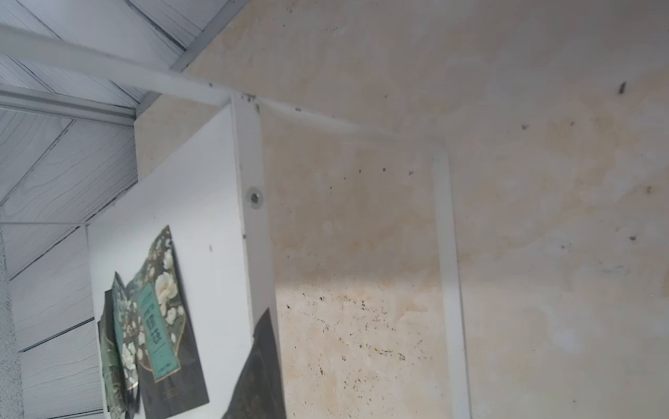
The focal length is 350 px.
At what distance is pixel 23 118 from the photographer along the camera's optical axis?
0.604m

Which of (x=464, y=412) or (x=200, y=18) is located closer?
(x=464, y=412)

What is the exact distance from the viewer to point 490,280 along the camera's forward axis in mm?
227

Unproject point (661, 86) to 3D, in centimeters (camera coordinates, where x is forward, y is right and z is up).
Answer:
(18.7, 14.1, 4.8)

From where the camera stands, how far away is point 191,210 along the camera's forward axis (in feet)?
0.528

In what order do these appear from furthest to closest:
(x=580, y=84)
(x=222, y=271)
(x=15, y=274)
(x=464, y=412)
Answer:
(x=15, y=274)
(x=464, y=412)
(x=580, y=84)
(x=222, y=271)

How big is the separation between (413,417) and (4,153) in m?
0.760

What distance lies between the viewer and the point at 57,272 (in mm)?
605

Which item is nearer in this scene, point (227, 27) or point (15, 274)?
point (227, 27)

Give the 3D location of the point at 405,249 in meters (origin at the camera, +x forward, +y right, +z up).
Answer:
(0.270, 0.051, -0.029)

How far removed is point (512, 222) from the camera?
0.222 meters

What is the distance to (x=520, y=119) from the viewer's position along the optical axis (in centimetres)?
22.4

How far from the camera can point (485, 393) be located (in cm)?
22.5

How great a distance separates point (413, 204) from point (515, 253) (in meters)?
0.073

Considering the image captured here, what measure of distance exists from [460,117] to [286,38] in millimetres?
207

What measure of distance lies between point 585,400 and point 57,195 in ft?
2.622

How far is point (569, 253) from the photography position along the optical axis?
0.666ft

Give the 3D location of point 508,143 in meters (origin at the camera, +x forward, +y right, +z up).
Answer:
(0.227, 0.098, 0.032)

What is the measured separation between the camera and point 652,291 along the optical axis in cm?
18.0

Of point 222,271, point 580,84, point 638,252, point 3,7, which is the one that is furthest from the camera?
point 3,7

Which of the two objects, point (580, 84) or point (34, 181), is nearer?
point (580, 84)

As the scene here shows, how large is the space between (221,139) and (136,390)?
0.584ft

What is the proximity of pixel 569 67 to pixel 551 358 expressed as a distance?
0.143 m
